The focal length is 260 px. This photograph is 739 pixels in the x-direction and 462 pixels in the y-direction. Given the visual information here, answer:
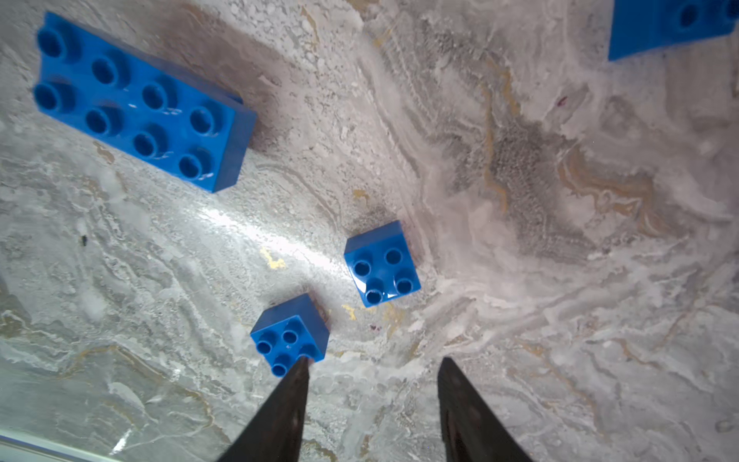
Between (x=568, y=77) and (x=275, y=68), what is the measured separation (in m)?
0.138

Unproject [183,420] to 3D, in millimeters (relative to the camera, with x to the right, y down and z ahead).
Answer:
(-139, 135, 192)

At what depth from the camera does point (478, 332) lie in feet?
0.545

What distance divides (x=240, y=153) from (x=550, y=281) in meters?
0.179

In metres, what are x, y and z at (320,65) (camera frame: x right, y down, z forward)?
(-0.023, -0.070, 0.121)

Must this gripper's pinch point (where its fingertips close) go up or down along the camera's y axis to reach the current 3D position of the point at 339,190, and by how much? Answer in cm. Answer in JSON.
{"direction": "up", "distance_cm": 6.8}

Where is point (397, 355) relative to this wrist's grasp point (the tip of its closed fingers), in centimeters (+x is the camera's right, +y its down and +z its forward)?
(1.8, 3.0, 7.7)

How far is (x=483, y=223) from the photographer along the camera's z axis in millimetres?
144

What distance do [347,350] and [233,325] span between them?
0.075 m

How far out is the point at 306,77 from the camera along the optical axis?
122mm

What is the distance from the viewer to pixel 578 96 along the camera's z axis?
0.124m

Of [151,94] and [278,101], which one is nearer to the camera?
[151,94]

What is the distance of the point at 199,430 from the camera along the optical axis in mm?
195

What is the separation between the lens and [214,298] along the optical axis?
0.524 feet

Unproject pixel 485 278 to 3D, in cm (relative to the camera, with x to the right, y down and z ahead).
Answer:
(6.9, 2.9, 15.4)

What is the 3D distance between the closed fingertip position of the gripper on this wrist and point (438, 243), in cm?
7.7

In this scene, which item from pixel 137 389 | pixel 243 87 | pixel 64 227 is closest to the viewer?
pixel 243 87

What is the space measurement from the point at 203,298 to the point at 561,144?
217mm

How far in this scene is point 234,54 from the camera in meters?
0.119

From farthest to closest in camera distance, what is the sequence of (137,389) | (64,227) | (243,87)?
1. (137,389)
2. (64,227)
3. (243,87)

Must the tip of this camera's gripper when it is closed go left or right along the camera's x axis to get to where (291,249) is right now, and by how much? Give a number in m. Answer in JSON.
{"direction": "left", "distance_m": 0.046}

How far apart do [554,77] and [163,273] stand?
0.232 metres

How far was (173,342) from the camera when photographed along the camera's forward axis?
0.170 meters

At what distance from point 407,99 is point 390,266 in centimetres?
7.6

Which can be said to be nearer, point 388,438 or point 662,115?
point 662,115

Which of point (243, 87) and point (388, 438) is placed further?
point (388, 438)

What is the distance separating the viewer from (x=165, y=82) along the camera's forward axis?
8.7 centimetres
